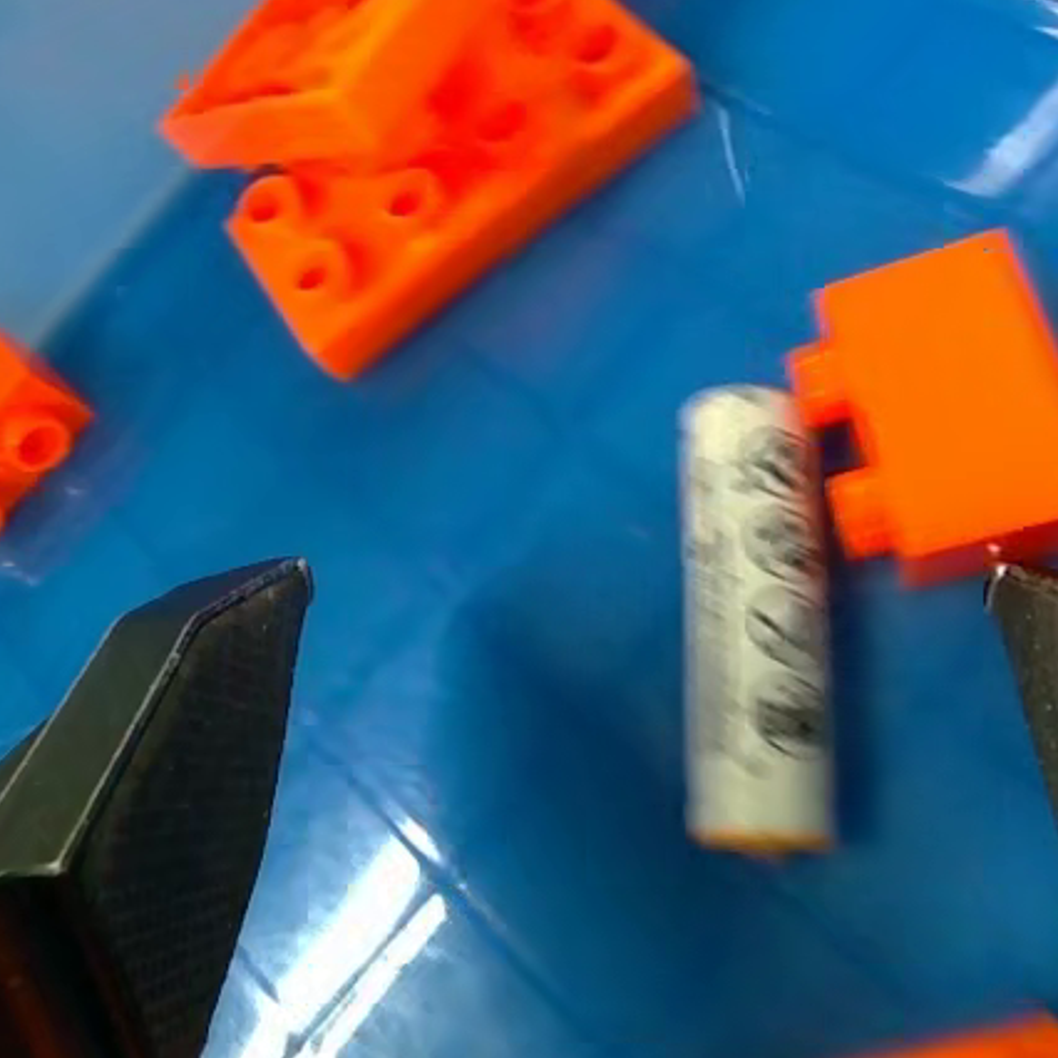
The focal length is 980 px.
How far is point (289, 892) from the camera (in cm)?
12.0
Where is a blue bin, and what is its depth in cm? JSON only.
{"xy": [492, 935], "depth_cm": 11.0}
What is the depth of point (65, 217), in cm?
15.7
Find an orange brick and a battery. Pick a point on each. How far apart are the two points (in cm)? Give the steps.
Orange brick: pixel (940, 358), depth ≈ 10.3 cm
Battery: pixel (758, 731), depth ≈ 9.7 cm
Offset in the image plane ≈ 4.3 cm
Depth offset = 10.3 - 9.7 = 0.6 cm
Straight-line distance = √(offset in the image plane² + depth offset²) = √(4.3² + 0.6²) = 4.3 cm
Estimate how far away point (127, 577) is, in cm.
14.8
